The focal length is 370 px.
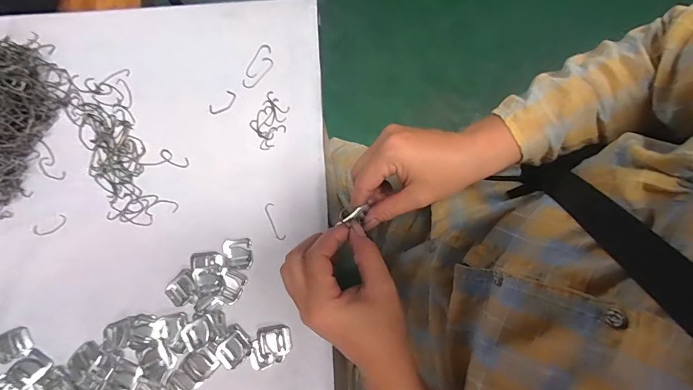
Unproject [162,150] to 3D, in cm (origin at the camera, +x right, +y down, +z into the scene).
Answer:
(-21.8, -5.2, 43.8)

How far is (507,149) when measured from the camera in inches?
11.75

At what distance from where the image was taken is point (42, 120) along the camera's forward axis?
1.439 ft

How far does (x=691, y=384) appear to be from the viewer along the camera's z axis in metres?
0.161

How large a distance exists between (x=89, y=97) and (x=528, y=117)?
48.7cm

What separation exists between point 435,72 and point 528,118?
3.641 feet

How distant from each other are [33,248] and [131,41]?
0.883 ft

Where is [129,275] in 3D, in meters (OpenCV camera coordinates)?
(-0.242, 0.089, 0.413)

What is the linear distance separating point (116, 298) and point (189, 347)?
10.1cm

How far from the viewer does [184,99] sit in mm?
449

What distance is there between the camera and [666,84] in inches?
10.95

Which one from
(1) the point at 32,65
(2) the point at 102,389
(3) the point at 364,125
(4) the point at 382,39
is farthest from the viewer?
(4) the point at 382,39

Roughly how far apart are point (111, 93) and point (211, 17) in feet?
0.504

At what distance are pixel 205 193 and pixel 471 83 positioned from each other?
1108 mm

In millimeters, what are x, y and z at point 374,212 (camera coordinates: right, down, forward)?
(23, 15, 315)

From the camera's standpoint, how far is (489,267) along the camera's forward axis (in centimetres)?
29.0

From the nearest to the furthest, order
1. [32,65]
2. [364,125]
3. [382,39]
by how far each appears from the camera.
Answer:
1. [32,65]
2. [364,125]
3. [382,39]

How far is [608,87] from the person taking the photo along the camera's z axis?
29.5 cm

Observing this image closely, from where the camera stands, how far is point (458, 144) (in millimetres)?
294

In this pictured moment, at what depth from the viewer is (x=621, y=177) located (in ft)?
0.758

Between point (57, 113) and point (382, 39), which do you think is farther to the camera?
point (382, 39)

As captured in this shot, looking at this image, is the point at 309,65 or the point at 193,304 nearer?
the point at 193,304

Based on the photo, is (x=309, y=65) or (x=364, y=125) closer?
(x=309, y=65)
